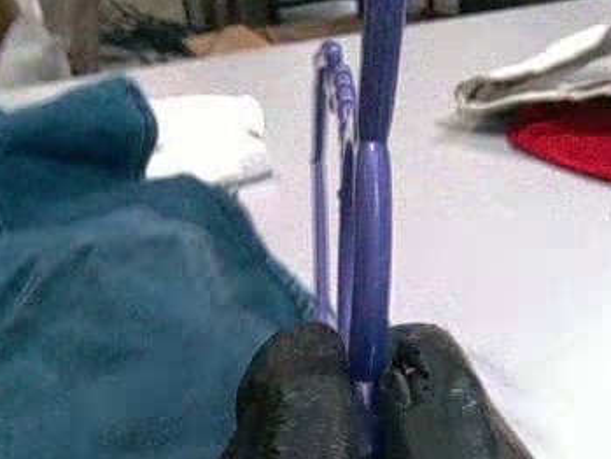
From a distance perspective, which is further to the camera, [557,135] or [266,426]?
[557,135]

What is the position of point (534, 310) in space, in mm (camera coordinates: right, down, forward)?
(103, 37, 319)

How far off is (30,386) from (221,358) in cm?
6.7

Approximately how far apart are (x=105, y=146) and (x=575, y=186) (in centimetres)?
27.8

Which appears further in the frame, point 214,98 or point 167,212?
point 214,98

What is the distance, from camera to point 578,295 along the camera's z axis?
328 millimetres

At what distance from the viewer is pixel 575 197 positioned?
421 mm

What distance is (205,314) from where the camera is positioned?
0.872 ft

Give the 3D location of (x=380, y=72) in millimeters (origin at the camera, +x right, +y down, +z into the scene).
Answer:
(8, -16, 77)

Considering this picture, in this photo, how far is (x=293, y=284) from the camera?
0.345 metres

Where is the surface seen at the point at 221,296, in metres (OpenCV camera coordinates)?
(-0.033, 0.027, 0.281)

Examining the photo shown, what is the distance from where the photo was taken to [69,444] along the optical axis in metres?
0.220

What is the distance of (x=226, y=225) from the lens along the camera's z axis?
0.388 meters

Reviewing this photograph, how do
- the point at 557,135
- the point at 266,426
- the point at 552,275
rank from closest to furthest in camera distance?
the point at 266,426, the point at 552,275, the point at 557,135

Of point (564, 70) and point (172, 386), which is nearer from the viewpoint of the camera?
point (172, 386)

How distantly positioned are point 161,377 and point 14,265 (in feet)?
0.275

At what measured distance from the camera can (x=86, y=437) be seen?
8.71 inches

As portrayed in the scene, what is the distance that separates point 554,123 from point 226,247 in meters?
0.257

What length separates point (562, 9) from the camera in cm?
86.5

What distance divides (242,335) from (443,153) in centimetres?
27.9

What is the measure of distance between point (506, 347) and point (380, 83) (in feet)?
0.788

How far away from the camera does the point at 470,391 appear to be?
72 millimetres

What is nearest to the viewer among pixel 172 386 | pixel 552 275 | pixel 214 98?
pixel 172 386
